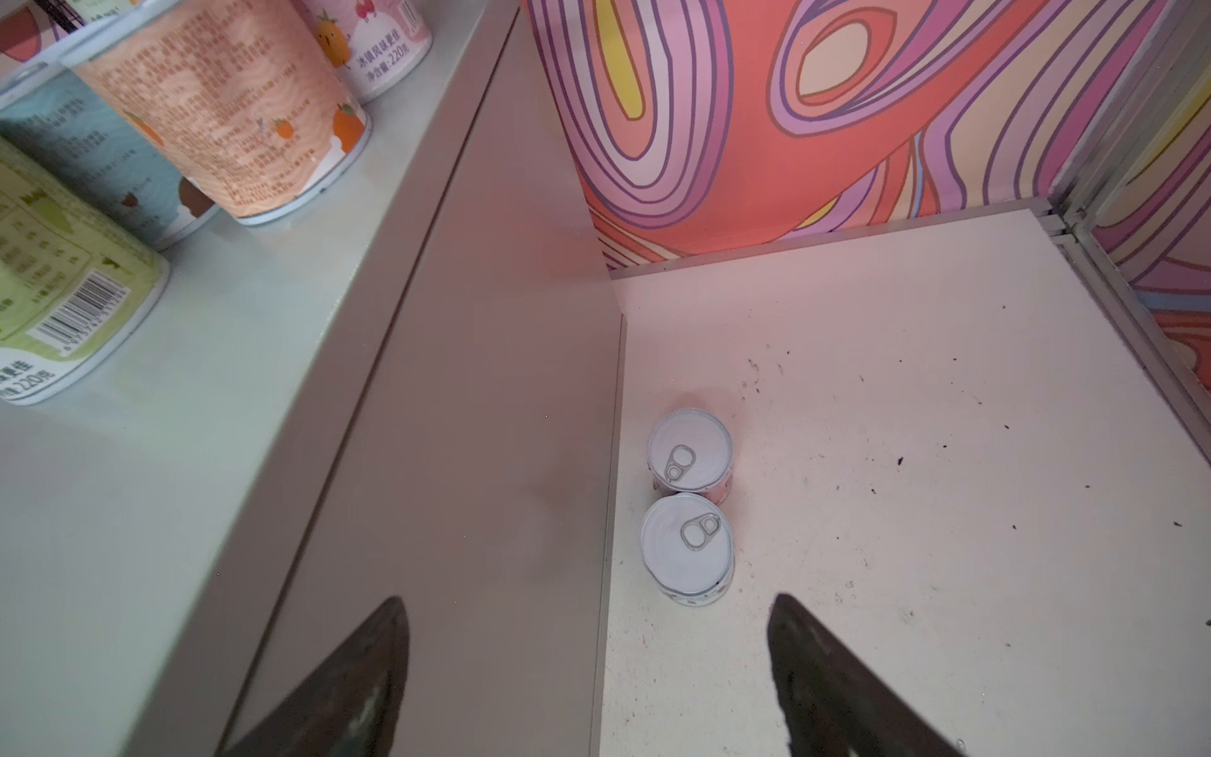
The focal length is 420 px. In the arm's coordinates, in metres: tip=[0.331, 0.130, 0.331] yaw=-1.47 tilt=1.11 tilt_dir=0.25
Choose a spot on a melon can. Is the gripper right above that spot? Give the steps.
Melon can: at (82, 277)
Spot straight below the gripper: (696, 676)
Offset right in the picture ≈ -0.173 m
Offset up in the picture ≈ 0.108 m
Picture right, in the arm's axes = (cos(yaw), sin(yaw)) = (cos(-1.47), sin(-1.47)) = (0.101, -0.995)
Picture up, in the arm's axes = (-sin(yaw), cos(yaw)) = (0.995, 0.101)
Move = offset right × picture right + offset up × picture up = -0.173 × (0.101, -0.995) + 0.108 × (0.995, 0.101) = (0.090, 0.183) m
Goal = tip + move = (0.331, 0.130) + (0.090, 0.183) = (0.421, 0.313) m
Distance to move = √(0.090² + 0.183²) = 0.204 m
Lined up (within 0.02 m)? 0.204 ≥ 0.02, so no
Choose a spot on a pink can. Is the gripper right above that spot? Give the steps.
Pink can: at (691, 440)
Spot straight below the gripper: (696, 676)
Offset right in the picture ≈ 0.028 m
Offset up in the picture ≈ 0.164 m
Picture right, in the arm's axes = (cos(yaw), sin(yaw)) = (cos(-1.47), sin(-1.47)) = (0.101, -0.995)
Picture up, in the arm's axes = (-sin(yaw), cos(yaw)) = (0.995, 0.101)
Move = offset right × picture right + offset up × picture up = 0.028 × (0.101, -0.995) + 0.164 × (0.995, 0.101) = (0.166, -0.011) m
Goal = tip + move = (0.331, 0.130) + (0.166, -0.011) = (0.497, 0.119) m
Distance to move = √(0.166² + (-0.011)²) = 0.166 m
Lined up (within 0.02 m)? 0.166 ≥ 0.02, so no
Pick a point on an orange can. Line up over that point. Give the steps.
Orange can: at (221, 77)
Spot straight below the gripper: (696, 676)
Offset right in the picture ≈ -0.101 m
Offset up in the picture ≈ 0.150 m
Picture right, in the arm's axes = (cos(yaw), sin(yaw)) = (cos(-1.47), sin(-1.47)) = (0.101, -0.995)
Picture up, in the arm's axes = (-sin(yaw), cos(yaw)) = (0.995, 0.101)
Move = offset right × picture right + offset up × picture up = -0.101 × (0.101, -0.995) + 0.150 × (0.995, 0.101) = (0.139, 0.116) m
Goal = tip + move = (0.331, 0.130) + (0.139, 0.116) = (0.470, 0.246) m
Distance to move = √(0.139² + 0.116²) = 0.181 m
Lined up before the move (within 0.02 m)? 0.181 ≥ 0.02, so no
